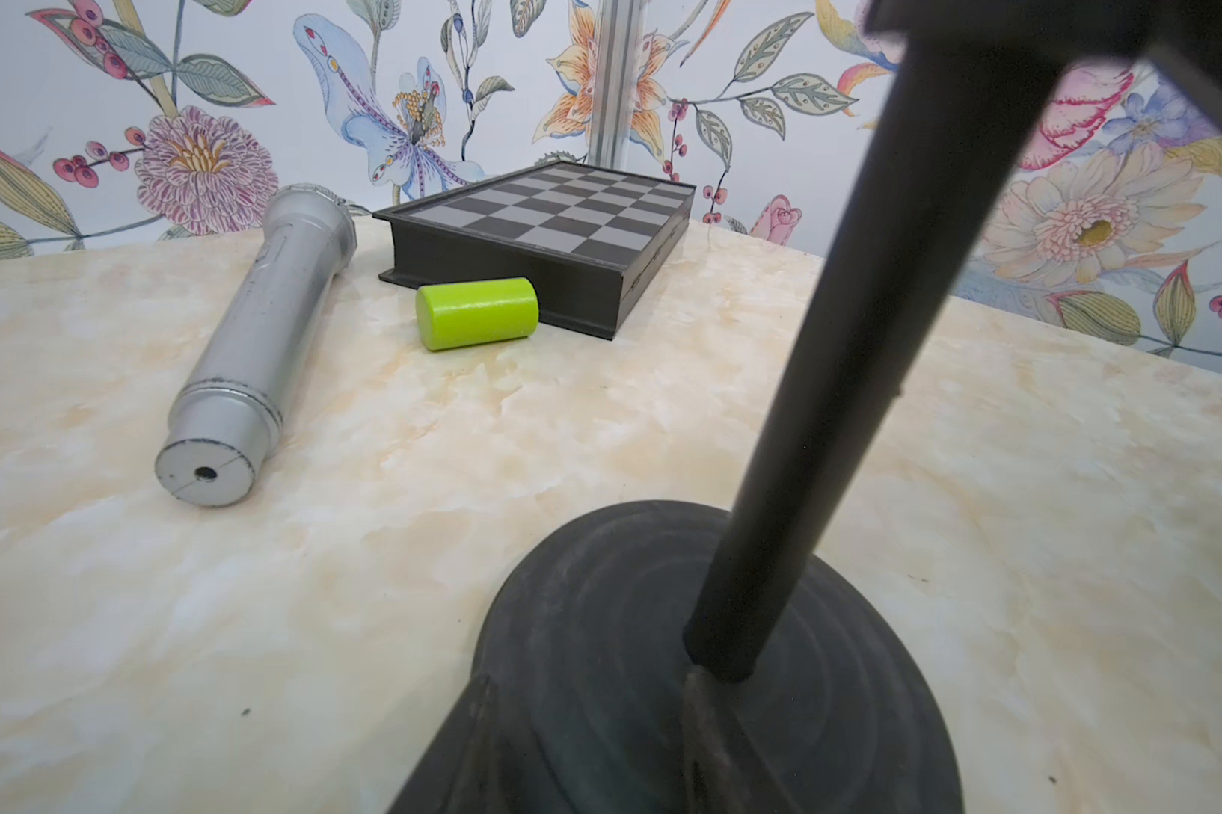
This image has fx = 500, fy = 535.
**What is the depth value of the green cylinder at [461, 311]?**
24.3cm

**Camera-to-silver microphone at [232, 401] range?**
16.0cm

**Need to know how long the green cylinder at [461, 311] is before moving on.**
6.0cm

